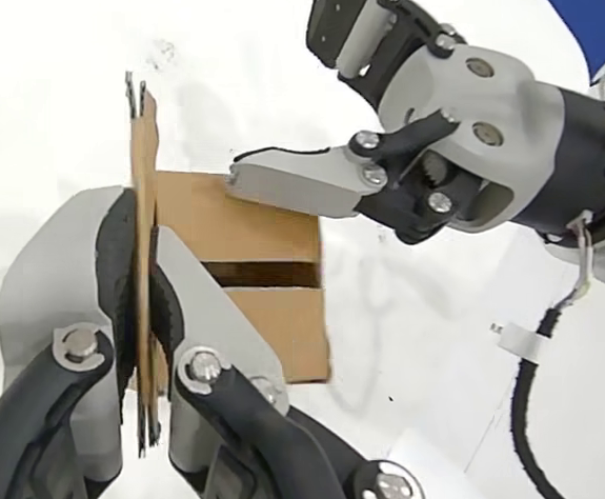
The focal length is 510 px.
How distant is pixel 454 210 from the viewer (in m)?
0.213

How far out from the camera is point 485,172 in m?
0.206

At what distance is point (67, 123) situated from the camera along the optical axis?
0.256 meters

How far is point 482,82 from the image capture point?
22.7cm

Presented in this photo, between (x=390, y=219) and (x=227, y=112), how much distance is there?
0.506 ft

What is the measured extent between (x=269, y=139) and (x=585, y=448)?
1.624 metres

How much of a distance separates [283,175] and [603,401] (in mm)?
1799

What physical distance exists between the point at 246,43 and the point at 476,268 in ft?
0.781

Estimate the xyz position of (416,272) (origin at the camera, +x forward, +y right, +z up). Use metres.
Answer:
(0.392, 0.076, -0.016)

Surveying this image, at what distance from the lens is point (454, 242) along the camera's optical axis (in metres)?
0.421

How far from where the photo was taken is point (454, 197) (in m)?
0.212

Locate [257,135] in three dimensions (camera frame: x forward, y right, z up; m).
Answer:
(0.333, -0.028, 0.074)

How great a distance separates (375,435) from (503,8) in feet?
1.333

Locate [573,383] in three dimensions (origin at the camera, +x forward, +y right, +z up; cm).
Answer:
(163.8, 72.7, -36.7)

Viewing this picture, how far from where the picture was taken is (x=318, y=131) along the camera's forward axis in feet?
1.194

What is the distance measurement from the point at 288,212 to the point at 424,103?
7.2 cm

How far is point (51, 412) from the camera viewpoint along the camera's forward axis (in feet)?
0.260

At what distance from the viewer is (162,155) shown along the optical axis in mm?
288
